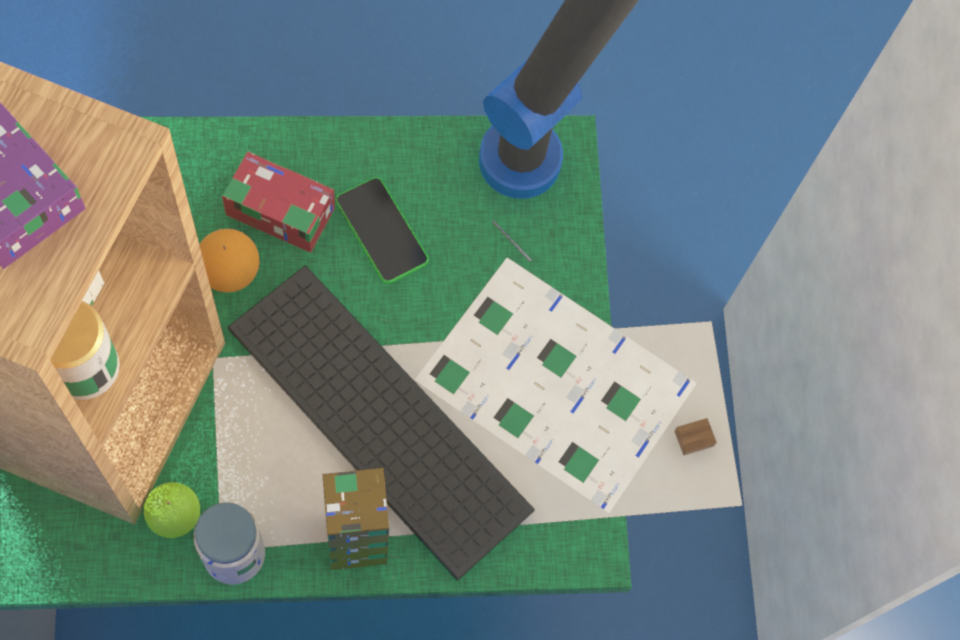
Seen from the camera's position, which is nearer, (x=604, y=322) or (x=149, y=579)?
(x=149, y=579)

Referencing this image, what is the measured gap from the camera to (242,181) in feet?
6.331

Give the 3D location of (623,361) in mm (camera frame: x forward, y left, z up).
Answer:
(1942, -185, -54)

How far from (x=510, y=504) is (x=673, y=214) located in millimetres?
1179

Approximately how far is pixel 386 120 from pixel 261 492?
0.540 m

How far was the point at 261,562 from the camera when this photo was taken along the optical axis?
1.796 meters

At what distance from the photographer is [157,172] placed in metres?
1.432

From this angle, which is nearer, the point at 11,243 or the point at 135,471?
the point at 11,243

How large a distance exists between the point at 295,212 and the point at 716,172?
4.061 ft

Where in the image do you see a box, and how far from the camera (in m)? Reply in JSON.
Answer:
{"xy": [278, 202], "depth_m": 1.923}

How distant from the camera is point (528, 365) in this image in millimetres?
1931

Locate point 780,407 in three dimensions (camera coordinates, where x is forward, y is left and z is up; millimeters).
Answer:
(2455, -491, -143)

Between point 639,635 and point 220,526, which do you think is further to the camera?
point 639,635

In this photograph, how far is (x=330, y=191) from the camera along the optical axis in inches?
76.12

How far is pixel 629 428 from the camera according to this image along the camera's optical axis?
1.910 m

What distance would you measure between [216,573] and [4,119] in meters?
0.652

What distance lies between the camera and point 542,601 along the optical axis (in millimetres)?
2611

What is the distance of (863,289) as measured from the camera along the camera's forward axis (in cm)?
204.3
